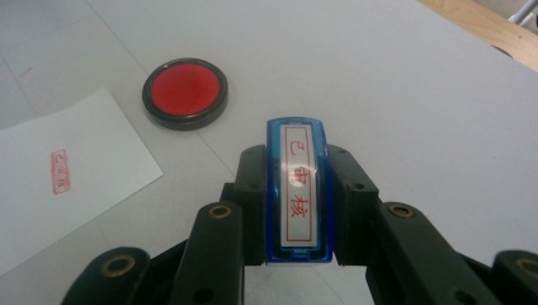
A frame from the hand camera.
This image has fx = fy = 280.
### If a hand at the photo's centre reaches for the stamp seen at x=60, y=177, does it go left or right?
left

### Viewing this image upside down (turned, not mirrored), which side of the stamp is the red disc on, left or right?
left

